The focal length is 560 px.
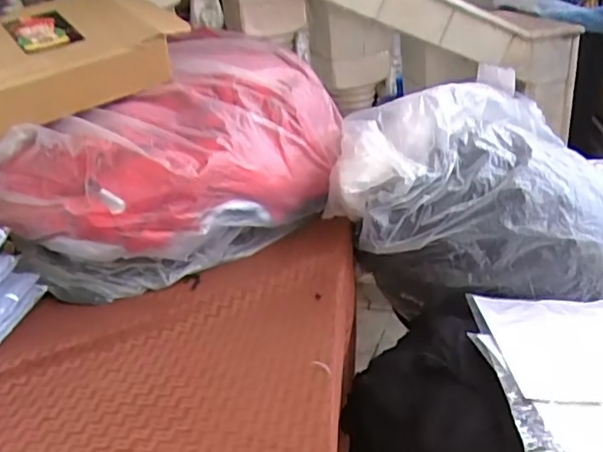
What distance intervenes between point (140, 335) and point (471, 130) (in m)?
0.569

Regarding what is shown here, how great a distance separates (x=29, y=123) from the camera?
72.0 cm

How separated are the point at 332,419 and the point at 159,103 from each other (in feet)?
1.602

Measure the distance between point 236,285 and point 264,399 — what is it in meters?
0.198

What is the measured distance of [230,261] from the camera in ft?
2.697

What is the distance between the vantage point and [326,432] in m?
0.568

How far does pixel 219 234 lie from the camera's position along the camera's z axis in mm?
771

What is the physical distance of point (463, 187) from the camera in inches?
31.09

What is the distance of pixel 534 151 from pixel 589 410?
16.29 inches

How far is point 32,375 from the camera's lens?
2.238 ft

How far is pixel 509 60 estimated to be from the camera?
1.135 meters

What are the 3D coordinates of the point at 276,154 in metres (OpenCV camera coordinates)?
(-0.036, -0.104, 0.808)

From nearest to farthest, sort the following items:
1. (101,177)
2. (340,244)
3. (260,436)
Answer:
(260,436)
(101,177)
(340,244)

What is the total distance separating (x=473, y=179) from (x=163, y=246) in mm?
438

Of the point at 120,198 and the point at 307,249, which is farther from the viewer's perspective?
the point at 307,249

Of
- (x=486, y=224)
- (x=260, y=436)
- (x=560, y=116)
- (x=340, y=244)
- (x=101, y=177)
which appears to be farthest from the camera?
(x=560, y=116)

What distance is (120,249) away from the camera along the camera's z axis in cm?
71.3

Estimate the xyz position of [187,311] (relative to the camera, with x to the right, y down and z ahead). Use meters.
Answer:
(-0.153, 0.115, 0.752)

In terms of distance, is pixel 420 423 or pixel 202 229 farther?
pixel 202 229

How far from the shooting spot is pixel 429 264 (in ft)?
2.619

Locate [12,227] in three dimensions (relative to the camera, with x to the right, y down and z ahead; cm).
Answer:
(-37.6, 0.3, 73.3)

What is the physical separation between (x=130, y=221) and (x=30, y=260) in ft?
0.554

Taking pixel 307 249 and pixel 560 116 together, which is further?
pixel 560 116
